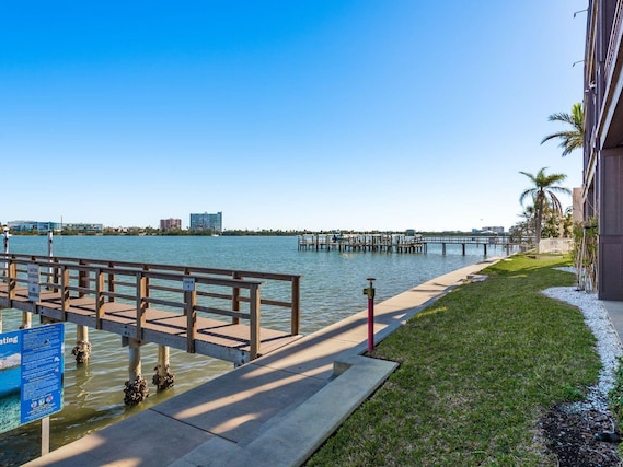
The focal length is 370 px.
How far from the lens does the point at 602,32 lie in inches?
313

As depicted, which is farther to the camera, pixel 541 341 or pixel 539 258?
pixel 539 258

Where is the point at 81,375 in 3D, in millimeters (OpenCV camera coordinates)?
(-4963, 3082, 8188)

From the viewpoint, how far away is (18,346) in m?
3.71

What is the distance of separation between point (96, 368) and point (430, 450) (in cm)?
826

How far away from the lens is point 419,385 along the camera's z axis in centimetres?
417

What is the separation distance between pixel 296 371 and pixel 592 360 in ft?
12.2

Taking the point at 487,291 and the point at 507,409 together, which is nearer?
the point at 507,409

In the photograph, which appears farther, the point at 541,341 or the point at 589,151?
the point at 589,151

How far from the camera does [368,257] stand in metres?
49.5

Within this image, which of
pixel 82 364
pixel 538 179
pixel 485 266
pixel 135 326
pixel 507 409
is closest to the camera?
pixel 507 409

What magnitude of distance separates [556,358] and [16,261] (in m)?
12.1

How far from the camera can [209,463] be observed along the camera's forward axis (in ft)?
10.2

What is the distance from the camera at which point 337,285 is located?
1984cm

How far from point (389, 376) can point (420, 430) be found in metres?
1.27

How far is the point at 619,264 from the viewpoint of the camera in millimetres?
7507

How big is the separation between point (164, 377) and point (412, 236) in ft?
217

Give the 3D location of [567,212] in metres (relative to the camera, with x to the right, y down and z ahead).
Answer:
(26.27, -2.12, 37.28)

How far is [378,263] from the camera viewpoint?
3872cm

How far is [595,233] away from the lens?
29.1ft

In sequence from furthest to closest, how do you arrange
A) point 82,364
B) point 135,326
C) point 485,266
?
point 485,266 → point 82,364 → point 135,326

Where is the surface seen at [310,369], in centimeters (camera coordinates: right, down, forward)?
(-1, 194, 531)

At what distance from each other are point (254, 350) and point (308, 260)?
39479mm
